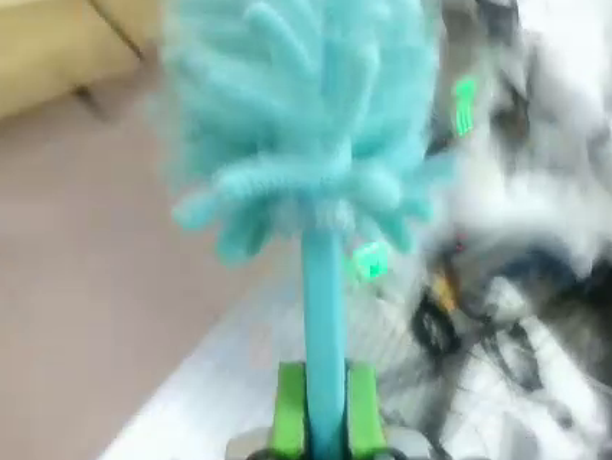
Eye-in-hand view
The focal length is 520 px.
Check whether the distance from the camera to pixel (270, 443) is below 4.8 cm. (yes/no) No
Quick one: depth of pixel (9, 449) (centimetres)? It's about 49.0 cm away.
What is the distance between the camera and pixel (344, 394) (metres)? About 0.129 m from the camera.
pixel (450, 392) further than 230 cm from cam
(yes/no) No
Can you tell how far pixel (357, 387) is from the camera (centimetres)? Depth: 13.1 cm.
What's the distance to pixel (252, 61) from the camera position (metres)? Its depth is about 0.108 m.
